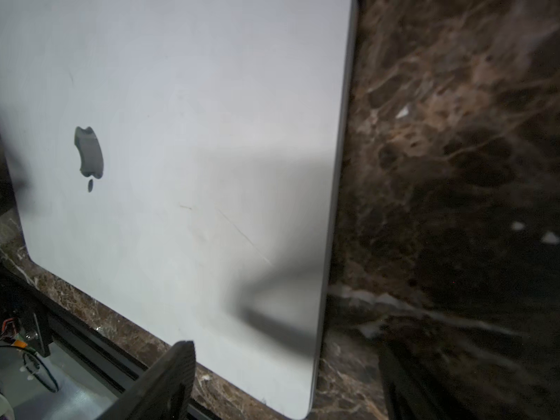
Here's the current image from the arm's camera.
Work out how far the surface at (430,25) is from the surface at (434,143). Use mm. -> Just about 32 millimetres.
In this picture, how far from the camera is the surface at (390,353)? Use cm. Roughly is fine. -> About 8 centimetres from the camera.
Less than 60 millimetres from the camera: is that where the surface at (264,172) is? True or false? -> false
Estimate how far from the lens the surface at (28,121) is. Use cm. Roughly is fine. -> Estimated at 18 centimetres.
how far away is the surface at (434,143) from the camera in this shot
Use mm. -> 75 millimetres or so.
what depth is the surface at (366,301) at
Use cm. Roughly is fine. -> The camera is 9 centimetres from the surface at (366,301).
